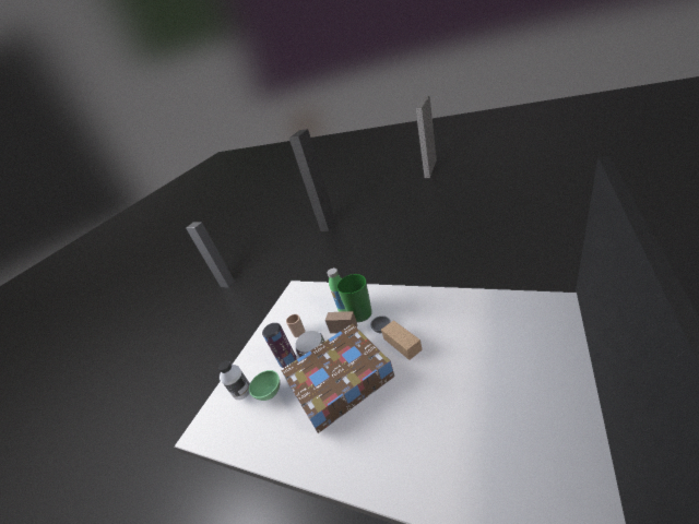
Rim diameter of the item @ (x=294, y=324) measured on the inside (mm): 38
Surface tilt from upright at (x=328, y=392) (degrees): 90
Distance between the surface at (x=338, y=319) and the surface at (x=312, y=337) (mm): 89
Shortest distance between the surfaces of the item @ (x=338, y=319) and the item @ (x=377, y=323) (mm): 46
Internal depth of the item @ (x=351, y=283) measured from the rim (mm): 115
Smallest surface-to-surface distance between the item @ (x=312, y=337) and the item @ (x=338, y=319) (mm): 28
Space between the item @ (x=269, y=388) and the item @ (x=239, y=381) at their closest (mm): 19
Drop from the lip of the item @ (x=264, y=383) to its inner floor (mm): 39
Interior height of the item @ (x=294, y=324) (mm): 58
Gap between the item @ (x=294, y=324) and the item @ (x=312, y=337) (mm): 23
